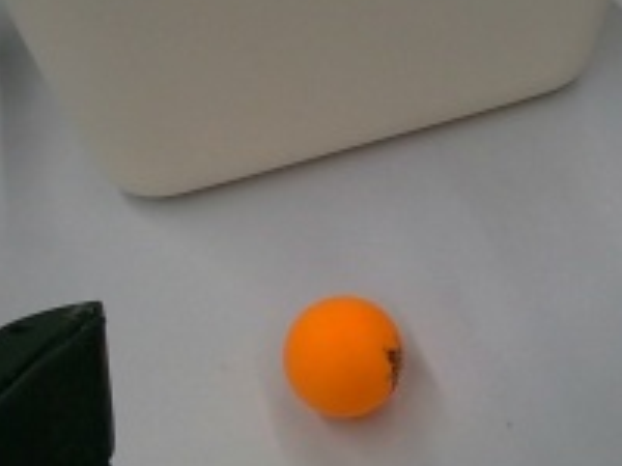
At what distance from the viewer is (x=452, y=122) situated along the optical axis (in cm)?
32.4

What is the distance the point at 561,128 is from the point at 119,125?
0.20 metres

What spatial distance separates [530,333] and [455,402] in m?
0.04

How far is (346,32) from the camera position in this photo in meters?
0.26

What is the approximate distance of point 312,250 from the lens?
0.926 ft

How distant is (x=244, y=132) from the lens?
0.28 meters

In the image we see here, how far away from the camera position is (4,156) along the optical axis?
0.34 metres

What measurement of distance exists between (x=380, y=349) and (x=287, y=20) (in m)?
0.12

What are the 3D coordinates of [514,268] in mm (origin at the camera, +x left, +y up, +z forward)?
(-82, -14, 265)

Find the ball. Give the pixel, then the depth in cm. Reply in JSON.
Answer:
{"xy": [340, 355], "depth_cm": 20.9}

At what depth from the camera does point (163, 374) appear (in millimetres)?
251

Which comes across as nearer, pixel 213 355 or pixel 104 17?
pixel 104 17

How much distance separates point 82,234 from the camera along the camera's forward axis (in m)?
0.30

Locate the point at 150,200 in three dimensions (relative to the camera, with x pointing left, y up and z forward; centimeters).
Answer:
(7.0, 1.4, 31.0)

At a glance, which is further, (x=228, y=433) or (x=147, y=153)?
(x=147, y=153)

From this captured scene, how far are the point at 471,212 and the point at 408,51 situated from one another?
0.07 metres

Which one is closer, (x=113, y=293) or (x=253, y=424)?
(x=253, y=424)

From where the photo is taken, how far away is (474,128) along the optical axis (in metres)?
0.32
